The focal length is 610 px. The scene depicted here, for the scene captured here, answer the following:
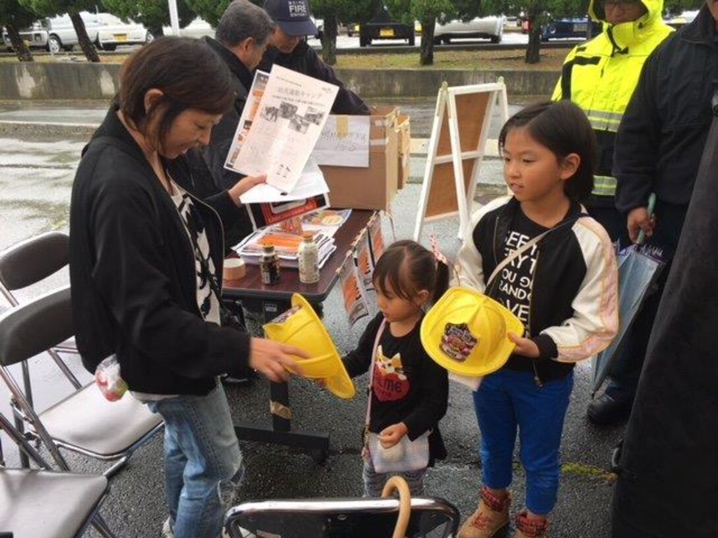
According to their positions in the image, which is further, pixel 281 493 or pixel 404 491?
pixel 281 493

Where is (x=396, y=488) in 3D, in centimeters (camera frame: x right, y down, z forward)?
(8, 45, 124)

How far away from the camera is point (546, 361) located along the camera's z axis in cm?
189

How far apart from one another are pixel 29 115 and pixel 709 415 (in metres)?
12.4

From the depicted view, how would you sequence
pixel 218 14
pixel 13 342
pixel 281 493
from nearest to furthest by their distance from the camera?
pixel 13 342
pixel 281 493
pixel 218 14

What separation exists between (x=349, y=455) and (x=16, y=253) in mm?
1715

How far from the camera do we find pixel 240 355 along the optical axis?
1424mm

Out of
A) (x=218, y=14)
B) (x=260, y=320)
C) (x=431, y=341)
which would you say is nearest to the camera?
(x=431, y=341)

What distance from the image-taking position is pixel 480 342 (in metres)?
1.64

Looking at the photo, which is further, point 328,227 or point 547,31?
point 547,31

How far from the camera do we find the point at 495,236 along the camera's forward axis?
6.36ft

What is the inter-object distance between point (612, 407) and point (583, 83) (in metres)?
1.52

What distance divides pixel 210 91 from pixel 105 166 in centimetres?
29

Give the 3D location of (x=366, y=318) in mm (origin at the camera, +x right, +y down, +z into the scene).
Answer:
(51, 332, 4055)

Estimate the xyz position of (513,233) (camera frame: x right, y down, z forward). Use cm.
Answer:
(48, -11, 189)

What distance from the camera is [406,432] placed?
1.86m

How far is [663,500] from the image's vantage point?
1.71m

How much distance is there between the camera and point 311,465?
279 centimetres

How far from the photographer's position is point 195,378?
1.55m

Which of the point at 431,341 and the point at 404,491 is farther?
the point at 431,341

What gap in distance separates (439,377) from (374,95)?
1080 centimetres

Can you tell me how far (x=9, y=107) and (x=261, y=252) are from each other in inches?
481

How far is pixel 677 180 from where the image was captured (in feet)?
7.66
